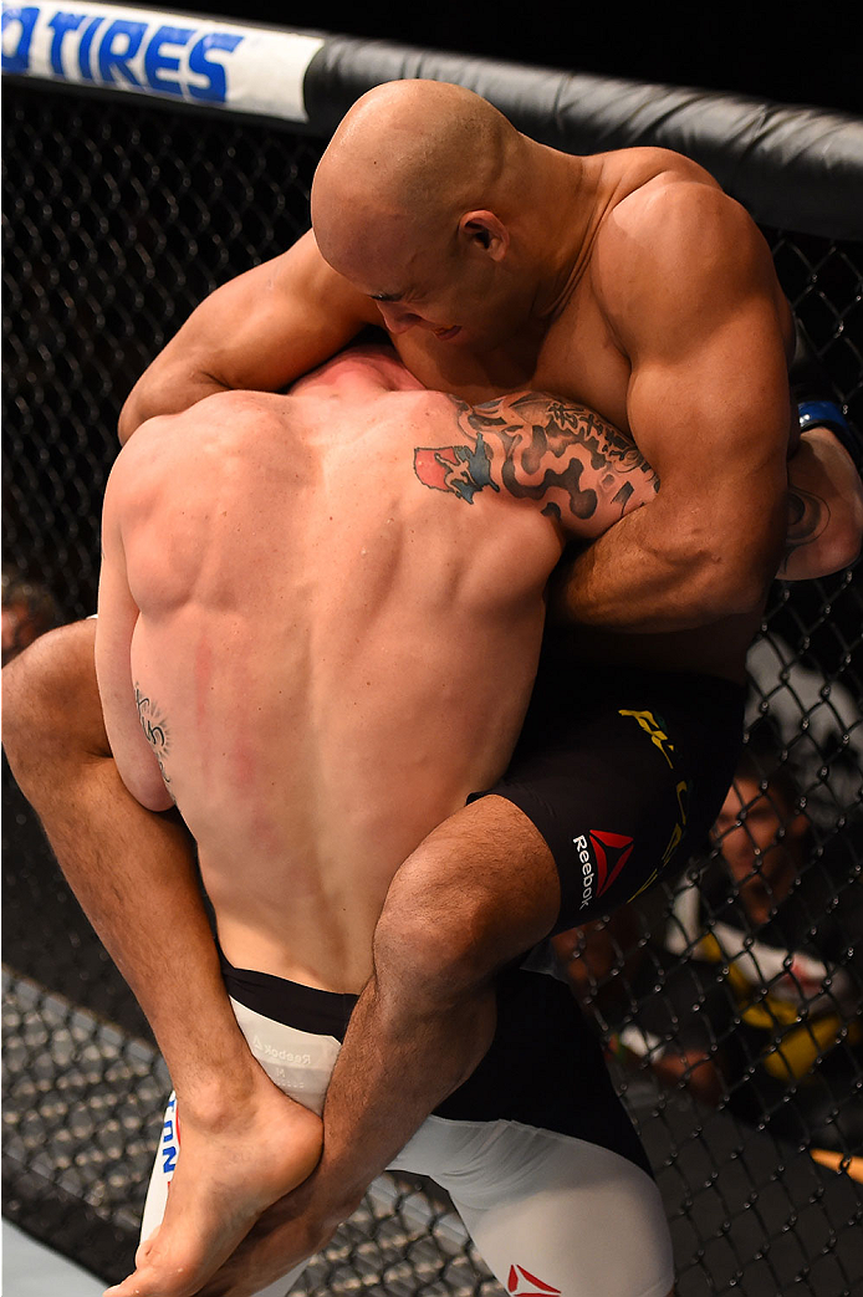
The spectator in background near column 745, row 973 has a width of 1.4 ft.
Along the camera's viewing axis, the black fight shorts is 5.9 ft out.
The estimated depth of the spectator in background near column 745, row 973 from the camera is 10.4 ft.
